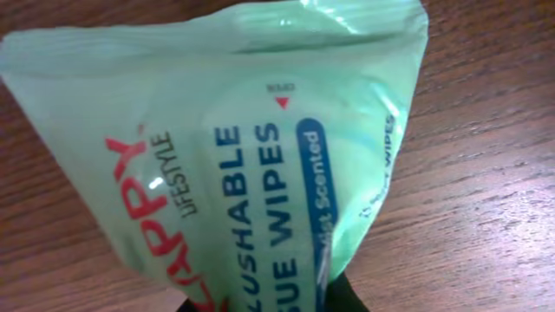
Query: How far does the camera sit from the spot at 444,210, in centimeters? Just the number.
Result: 11
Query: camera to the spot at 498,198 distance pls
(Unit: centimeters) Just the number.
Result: 10
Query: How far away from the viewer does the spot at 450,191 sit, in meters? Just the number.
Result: 0.10
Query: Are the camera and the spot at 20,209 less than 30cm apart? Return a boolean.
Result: True
